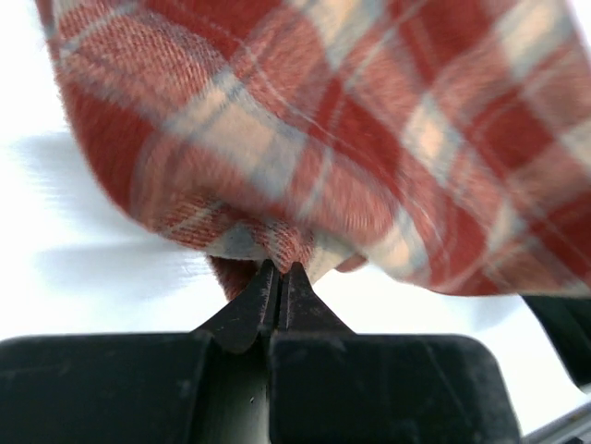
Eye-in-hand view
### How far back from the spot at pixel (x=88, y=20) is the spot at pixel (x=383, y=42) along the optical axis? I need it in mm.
56 mm

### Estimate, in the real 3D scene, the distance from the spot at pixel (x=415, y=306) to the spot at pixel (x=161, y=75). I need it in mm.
239 mm

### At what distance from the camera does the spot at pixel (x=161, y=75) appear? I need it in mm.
137 mm

